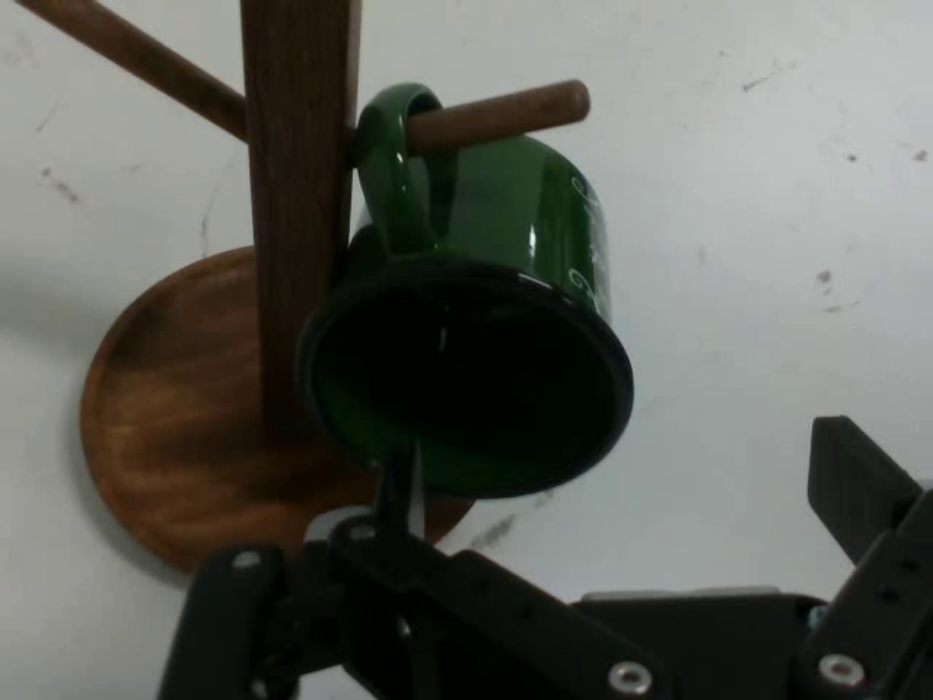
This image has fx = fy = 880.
the peg major axis length - 4 cm.
viewer distance to the green mug - 29 cm.
camera range to the peg - 20 cm.
